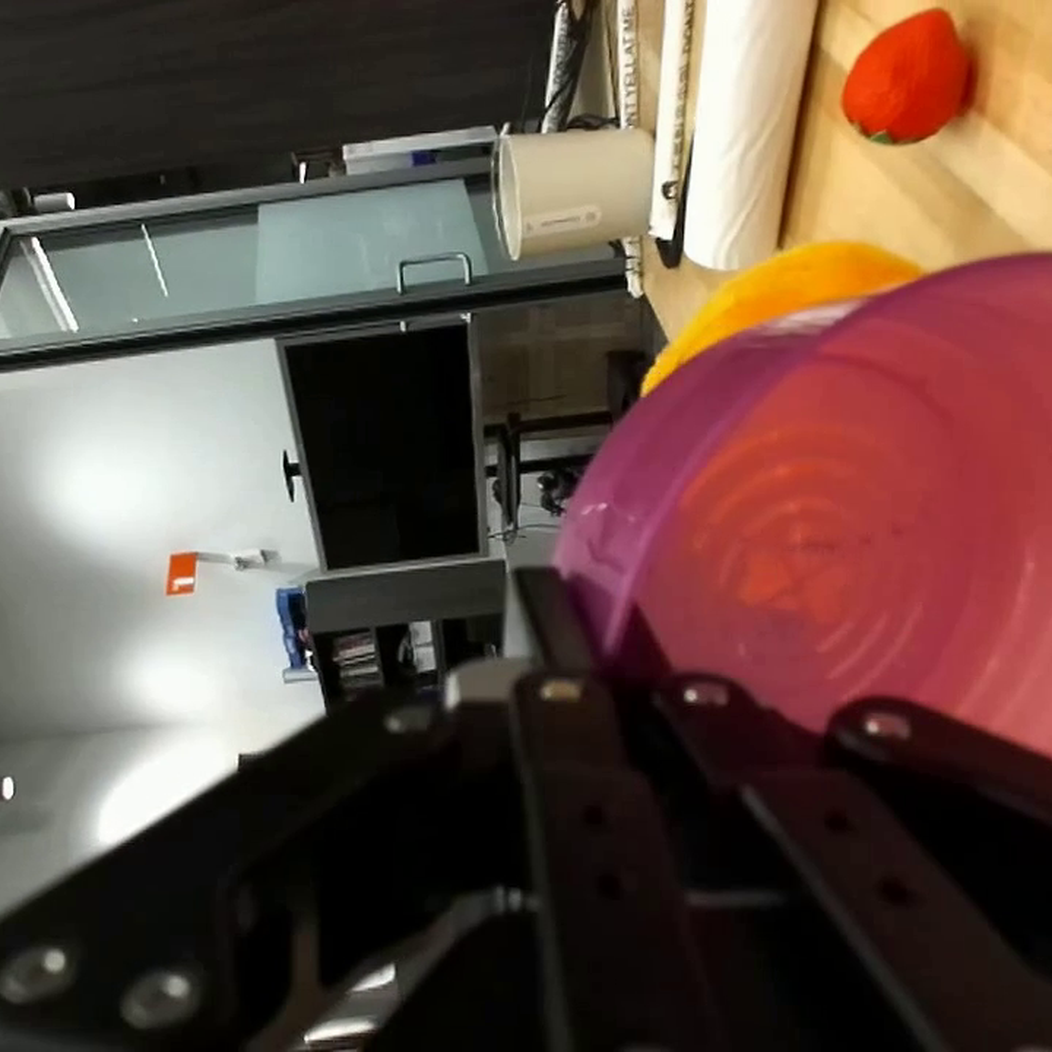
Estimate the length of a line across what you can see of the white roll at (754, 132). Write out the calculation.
Real size ≈ 5.2 cm
Endpoints: (692, 126), (792, 137)
Size in the image = √((792 − 692)² + (137 − 126)²) = 101 px
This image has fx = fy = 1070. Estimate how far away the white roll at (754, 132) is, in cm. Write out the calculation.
Distance = focal length × real size ÷ size in the image = 1070 × 5.2 ÷ 101 = 55.1 cm
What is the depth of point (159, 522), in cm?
511.4
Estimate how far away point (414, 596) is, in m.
5.441
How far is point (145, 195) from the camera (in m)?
4.798
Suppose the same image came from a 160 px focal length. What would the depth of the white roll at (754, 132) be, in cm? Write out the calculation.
Distance = focal length × real size ÷ size in the image = 160 × 5.2 ÷ 101 = 8.2 cm
